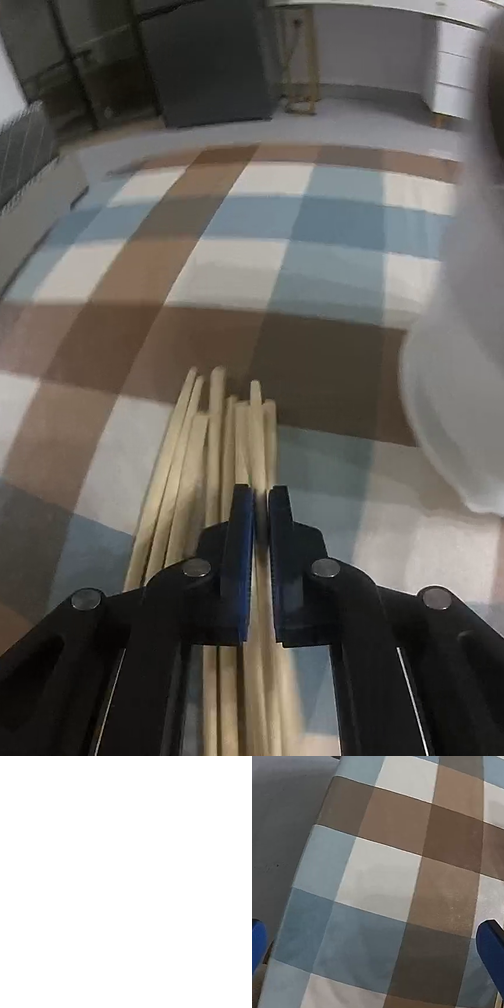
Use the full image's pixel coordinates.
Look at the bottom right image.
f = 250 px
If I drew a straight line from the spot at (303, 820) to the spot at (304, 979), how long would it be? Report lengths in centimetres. 50.9 centimetres
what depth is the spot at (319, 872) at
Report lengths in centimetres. 21.5 centimetres
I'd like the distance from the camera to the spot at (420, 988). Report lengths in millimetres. 196 millimetres
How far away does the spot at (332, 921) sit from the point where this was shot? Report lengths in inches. 8.0 inches
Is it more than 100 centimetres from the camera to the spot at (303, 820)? no
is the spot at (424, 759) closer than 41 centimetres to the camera yes
